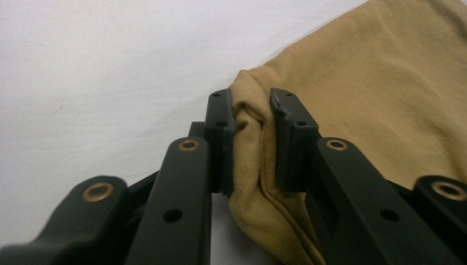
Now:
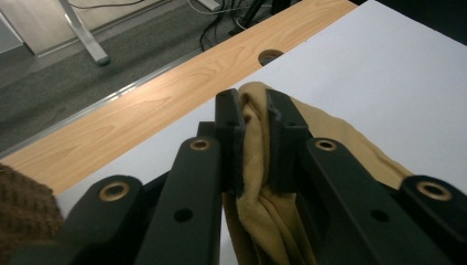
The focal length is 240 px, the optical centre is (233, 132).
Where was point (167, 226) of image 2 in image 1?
on the gripper
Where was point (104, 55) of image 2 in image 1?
out of view
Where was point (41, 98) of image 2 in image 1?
out of view
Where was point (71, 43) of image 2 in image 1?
out of view
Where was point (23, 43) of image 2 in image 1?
out of view
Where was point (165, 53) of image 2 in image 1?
out of view
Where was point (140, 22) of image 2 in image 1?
out of view
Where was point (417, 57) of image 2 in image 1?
out of view
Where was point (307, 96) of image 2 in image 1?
out of view
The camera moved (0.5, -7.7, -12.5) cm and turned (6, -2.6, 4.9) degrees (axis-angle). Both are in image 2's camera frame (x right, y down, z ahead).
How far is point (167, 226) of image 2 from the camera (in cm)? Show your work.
Match in image 1: it moves with the camera, so can't triangulate
Estimated depth: about 5.2 cm
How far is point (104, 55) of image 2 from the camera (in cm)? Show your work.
Match in image 1: out of view, so can't triangulate
Estimated depth: about 127.4 cm
